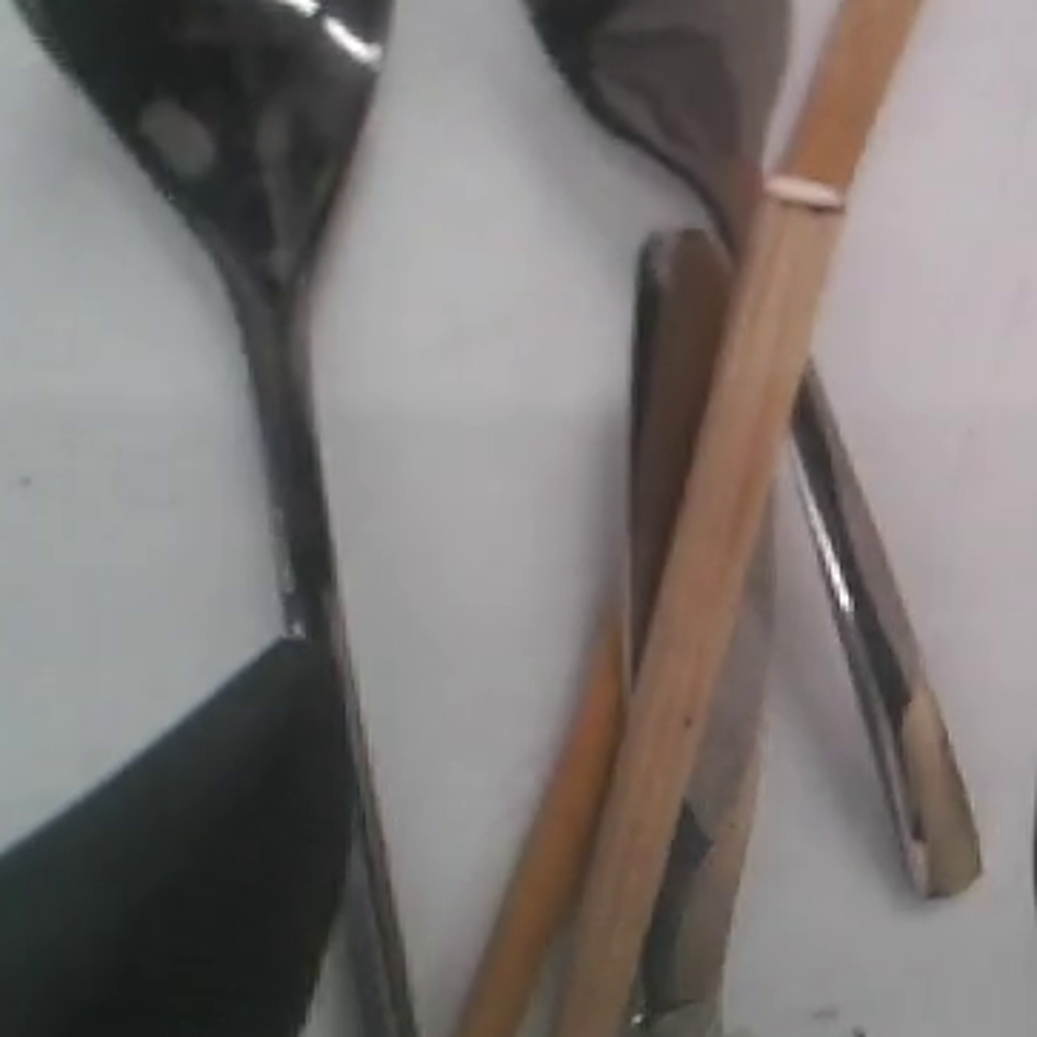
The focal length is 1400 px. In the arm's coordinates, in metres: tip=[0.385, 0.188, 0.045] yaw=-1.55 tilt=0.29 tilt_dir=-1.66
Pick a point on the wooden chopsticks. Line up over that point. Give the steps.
Wooden chopsticks: at (747, 467)
Where the gripper would land: (616, 643)
Offset right in the image ≈ 0.012 m
Offset up in the image ≈ 0.022 m
Image right, in the arm's axes = (cos(yaw), sin(yaw)) = (cos(-1.55), sin(-1.55)) = (0.021, -1.000)
Image up, in the arm's axes = (-sin(yaw), cos(yaw)) = (1.000, 0.021)
Move = offset right × image right + offset up × image up = 0.012 × (0.021, -1.000) + 0.022 × (1.000, 0.021) = (0.022, -0.012) m
New position = tip + move = (0.385, 0.188) + (0.022, -0.012) = (0.407, 0.176) m
Distance to move = √(0.022² + (-0.012)²) = 0.025 m
Lined up already (within 0.02 m)? 0.025 ≥ 0.02, so no
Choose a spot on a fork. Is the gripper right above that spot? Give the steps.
Fork: at (664, 7)
Where the gripper would land: (616, 643)
Offset right in the image ≈ 0.006 m
Offset up in the image ≈ 0.065 m
Image right, in the arm's axes = (cos(yaw), sin(yaw)) = (cos(-1.55), sin(-1.55)) = (0.021, -1.000)
Image up, in the arm's axes = (-sin(yaw), cos(yaw)) = (1.000, 0.021)
Move = offset right × image right + offset up × image up = 0.006 × (0.021, -1.000) + 0.065 × (1.000, 0.021) = (0.065, -0.005) m
New position = tip + move = (0.385, 0.188) + (0.065, -0.005) = (0.450, 0.183) m
Distance to move = √(0.065² + (-0.005)²) = 0.065 m
Lined up (within 0.02 m)? 0.065 ≥ 0.02, so no
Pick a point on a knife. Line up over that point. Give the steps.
Knife: at (681, 378)
Where the gripper would land: (616, 643)
Offset right in the image ≈ 0.007 m
Offset up in the image ≈ 0.030 m
Image right, in the arm's axes = (cos(yaw), sin(yaw)) = (cos(-1.55), sin(-1.55)) = (0.021, -1.000)
Image up, in the arm's axes = (-sin(yaw), cos(yaw)) = (1.000, 0.021)
Move = offset right × image right + offset up × image up = 0.007 × (0.021, -1.000) + 0.030 × (1.000, 0.021) = (0.030, -0.006) m
New position = tip + move = (0.385, 0.188) + (0.030, -0.006) = (0.415, 0.182) m
Distance to move = √(0.030² + (-0.006)²) = 0.031 m
Lined up already (within 0.02 m)? 0.031 ≥ 0.02, so no
